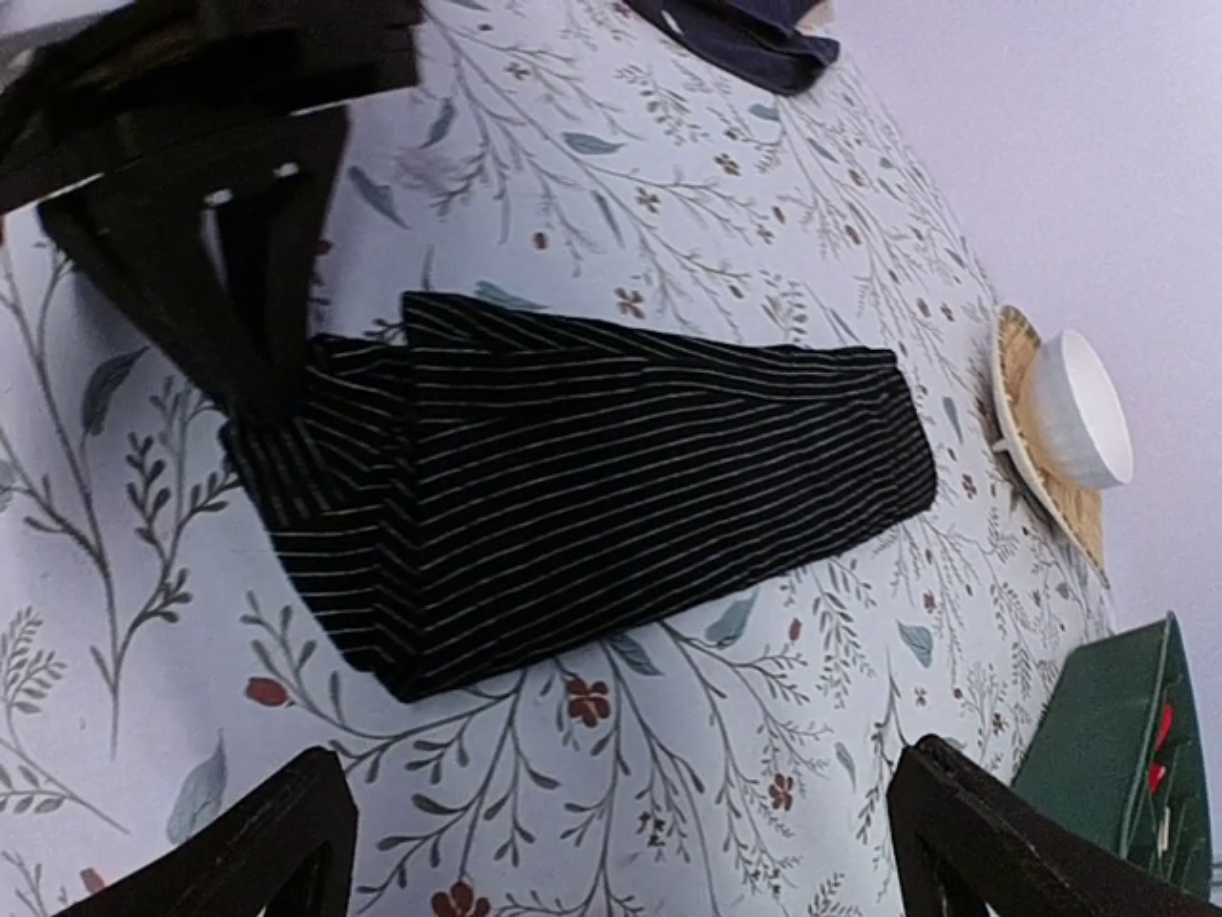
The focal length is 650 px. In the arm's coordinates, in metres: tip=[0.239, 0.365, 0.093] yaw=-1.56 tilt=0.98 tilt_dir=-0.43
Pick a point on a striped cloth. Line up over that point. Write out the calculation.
Striped cloth: pixel (510, 488)
Where the gripper would land: (458, 759)
Error right in the image ≈ 0.007 m
Error up in the image ≈ 0.074 m
Image right, in the arm's axes = (cos(yaw), sin(yaw)) = (cos(-1.56), sin(-1.56)) = (0.011, -1.000)
Image up, in the arm's axes = (-sin(yaw), cos(yaw)) = (1.000, 0.011)
Move = error right × image right + error up × image up = 0.007 × (0.011, -1.000) + 0.074 × (1.000, 0.011) = (0.074, -0.006) m
Target = tip + move = (0.239, 0.365) + (0.074, -0.006) = (0.313, 0.359) m
Distance to move = √(0.074² + (-0.006)²) = 0.074 m
Lined up before the move (within 0.02 m)? 0.074 ≥ 0.02, so no
